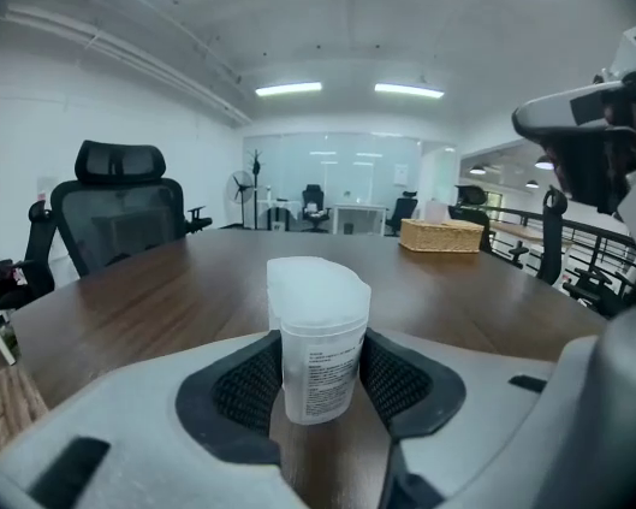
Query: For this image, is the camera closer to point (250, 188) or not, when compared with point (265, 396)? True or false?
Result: false
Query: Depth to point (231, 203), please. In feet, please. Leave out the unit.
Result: 13.5
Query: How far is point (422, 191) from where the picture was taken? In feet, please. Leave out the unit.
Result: 12.2
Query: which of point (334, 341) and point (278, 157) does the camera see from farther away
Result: point (278, 157)
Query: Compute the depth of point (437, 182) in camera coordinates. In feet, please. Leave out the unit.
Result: 11.8
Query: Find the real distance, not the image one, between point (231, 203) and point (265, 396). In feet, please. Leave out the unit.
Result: 15.5
